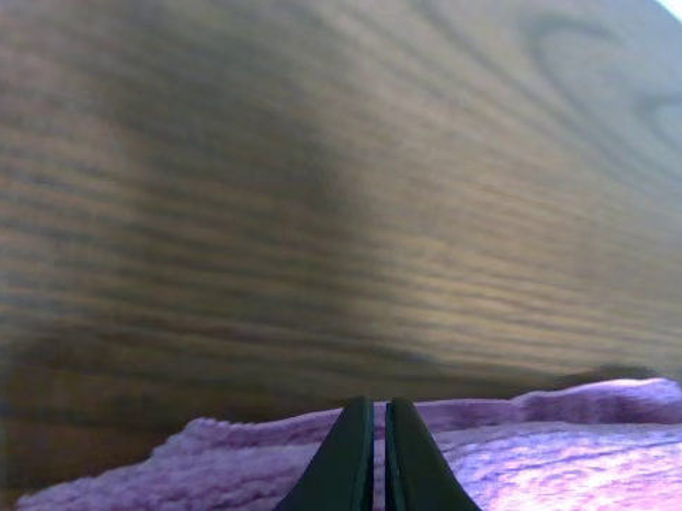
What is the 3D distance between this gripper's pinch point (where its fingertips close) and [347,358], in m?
0.044

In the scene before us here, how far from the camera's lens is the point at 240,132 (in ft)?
0.438

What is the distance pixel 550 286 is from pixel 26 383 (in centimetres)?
18.2

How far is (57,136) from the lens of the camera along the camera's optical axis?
0.111 metres

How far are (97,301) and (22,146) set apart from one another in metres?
0.038

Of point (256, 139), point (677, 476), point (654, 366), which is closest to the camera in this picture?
point (256, 139)

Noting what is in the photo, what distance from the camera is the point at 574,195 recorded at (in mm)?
213

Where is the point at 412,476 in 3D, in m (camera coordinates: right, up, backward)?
(0.010, -0.030, -0.061)

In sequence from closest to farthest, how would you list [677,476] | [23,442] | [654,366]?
[23,442], [677,476], [654,366]

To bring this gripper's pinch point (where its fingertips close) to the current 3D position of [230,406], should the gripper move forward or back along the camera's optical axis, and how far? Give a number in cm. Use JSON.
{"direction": "forward", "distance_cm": 2.4}

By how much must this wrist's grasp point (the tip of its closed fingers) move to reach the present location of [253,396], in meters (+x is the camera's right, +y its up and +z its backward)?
(-0.029, -0.003, -0.028)

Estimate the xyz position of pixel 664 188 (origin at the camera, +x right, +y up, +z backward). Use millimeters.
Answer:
(196, 41, -264)

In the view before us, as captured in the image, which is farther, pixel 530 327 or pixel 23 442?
pixel 530 327

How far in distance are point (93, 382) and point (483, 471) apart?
10.0cm

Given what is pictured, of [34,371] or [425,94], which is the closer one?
[34,371]

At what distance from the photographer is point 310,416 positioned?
121mm

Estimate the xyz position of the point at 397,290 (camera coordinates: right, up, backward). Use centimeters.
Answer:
(1.9, -1.1, -15.2)

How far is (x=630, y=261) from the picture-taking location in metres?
0.230

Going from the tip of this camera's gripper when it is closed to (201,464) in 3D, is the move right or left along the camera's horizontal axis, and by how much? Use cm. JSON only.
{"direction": "left", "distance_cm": 3.7}

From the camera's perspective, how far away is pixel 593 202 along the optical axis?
221mm

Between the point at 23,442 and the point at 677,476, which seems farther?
the point at 677,476

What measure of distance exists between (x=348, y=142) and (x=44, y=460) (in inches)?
4.52

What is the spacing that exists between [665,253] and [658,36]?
0.525 feet

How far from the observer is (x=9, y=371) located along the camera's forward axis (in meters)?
0.099

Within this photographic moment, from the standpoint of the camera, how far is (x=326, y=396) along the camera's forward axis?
0.133 metres

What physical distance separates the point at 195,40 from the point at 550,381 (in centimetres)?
17.7

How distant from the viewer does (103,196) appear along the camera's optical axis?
0.372 feet
